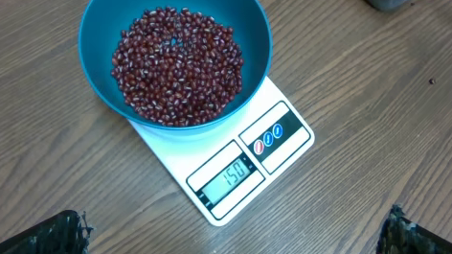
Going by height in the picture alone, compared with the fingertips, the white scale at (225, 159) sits higher.
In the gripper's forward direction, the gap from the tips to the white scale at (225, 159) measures 8 in.
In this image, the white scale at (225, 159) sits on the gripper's left.
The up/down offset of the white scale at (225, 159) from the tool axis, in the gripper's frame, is 4 in down.
